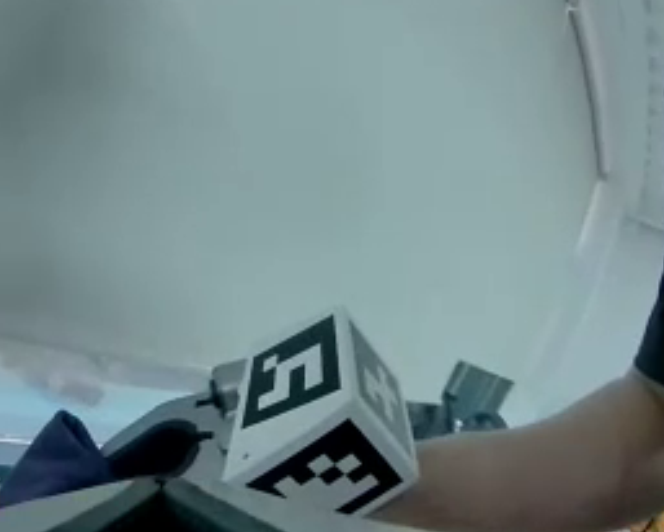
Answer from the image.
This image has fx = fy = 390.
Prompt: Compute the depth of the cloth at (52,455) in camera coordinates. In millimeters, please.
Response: 179mm

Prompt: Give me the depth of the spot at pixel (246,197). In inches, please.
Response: 23.9in

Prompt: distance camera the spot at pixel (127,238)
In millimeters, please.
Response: 473mm

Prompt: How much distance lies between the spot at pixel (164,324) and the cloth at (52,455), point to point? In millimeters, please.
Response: 389mm

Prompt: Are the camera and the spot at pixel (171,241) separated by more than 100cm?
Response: No

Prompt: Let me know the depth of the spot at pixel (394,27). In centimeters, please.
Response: 77.4cm

